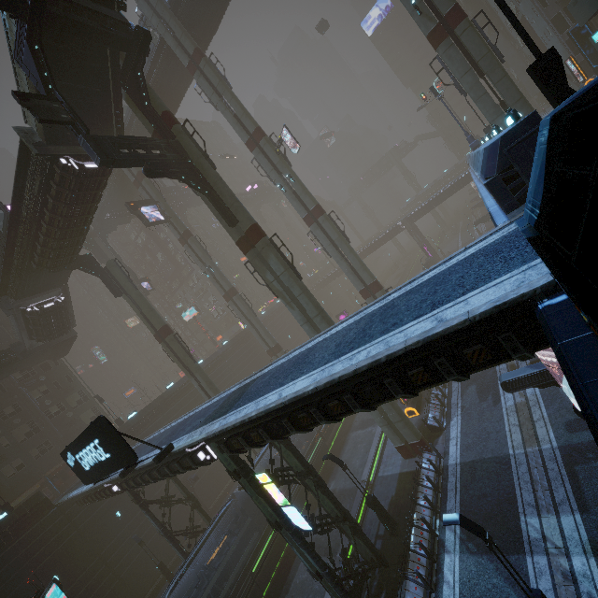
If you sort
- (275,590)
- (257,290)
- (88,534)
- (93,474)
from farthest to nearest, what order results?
(257,290)
(88,534)
(275,590)
(93,474)

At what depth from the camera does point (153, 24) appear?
28297 millimetres

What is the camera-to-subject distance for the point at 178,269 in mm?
68938

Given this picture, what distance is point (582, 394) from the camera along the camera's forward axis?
2725 millimetres

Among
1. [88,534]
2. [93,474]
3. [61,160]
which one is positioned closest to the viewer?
[93,474]

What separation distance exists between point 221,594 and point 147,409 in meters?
23.9

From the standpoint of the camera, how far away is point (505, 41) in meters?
48.2

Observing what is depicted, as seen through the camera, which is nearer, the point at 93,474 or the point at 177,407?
the point at 93,474

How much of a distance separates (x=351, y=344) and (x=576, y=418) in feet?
51.4

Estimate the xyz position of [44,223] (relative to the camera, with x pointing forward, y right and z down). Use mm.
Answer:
(20891, -17790, -5255)

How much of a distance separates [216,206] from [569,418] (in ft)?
76.3

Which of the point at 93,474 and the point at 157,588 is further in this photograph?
the point at 157,588

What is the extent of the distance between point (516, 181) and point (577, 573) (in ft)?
45.7

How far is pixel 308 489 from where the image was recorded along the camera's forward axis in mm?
15852

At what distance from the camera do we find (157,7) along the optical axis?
2747 cm

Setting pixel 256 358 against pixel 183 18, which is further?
pixel 256 358

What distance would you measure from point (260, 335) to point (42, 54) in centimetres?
2961

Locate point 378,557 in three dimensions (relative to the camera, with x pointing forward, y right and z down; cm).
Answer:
(1534, 410, 1325)

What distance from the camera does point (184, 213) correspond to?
200 feet

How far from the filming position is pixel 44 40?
1515 cm

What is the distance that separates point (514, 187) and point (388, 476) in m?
19.7

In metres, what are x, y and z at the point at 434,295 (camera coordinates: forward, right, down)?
(7.13, 3.24, -0.08)

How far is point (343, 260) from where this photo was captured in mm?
28984
